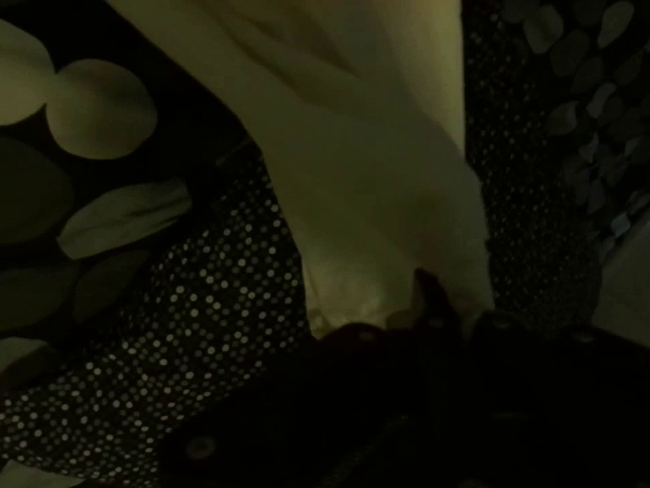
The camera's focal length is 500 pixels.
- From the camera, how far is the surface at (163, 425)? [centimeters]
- 33.3 cm
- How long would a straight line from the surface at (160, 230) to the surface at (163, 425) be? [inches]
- 5.1 in
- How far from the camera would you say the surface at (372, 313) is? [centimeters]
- 17.5 cm
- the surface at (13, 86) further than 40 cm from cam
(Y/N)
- N
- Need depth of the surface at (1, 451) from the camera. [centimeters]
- 34.5 cm
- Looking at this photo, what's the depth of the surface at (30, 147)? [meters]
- 0.273 m
